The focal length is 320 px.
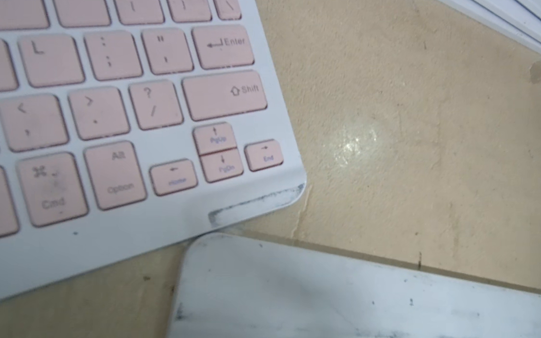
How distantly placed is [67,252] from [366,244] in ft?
0.31

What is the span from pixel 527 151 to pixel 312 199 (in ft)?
0.43

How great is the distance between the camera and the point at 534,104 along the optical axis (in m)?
0.17

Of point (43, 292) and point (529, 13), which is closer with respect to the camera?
point (43, 292)

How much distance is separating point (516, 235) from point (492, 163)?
0.04 m

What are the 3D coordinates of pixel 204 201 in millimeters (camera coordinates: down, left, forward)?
(10, 20, 100)

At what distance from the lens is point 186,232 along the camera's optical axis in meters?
0.10

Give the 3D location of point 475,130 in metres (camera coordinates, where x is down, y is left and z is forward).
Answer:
(-0.017, -0.099, 0.148)

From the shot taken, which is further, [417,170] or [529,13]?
[529,13]

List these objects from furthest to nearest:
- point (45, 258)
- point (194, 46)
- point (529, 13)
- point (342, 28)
point (529, 13) > point (342, 28) > point (194, 46) > point (45, 258)

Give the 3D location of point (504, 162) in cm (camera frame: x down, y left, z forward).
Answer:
(-0.3, -11.7, 15.2)

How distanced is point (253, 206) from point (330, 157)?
0.116 feet

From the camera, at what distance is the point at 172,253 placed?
0.10 m

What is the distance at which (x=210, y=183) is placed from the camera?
101 mm

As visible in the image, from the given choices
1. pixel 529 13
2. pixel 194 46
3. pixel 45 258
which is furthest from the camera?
pixel 529 13

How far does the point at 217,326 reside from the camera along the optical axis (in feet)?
0.32

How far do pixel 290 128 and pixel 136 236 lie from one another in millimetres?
57

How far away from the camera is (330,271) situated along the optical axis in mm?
111

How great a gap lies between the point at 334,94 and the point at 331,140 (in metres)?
0.02

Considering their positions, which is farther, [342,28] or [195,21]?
[342,28]

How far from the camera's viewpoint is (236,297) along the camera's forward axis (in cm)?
9.9

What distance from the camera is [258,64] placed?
113 millimetres

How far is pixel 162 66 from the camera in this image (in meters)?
0.10
